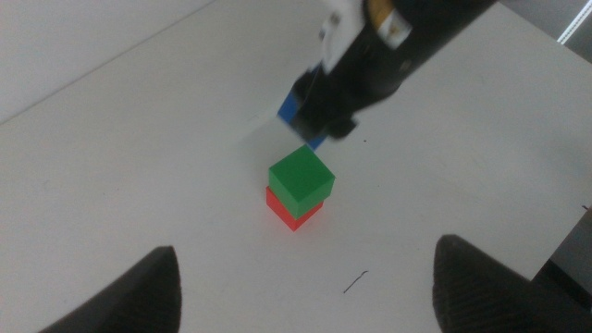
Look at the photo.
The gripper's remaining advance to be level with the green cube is 28.2 centimetres.
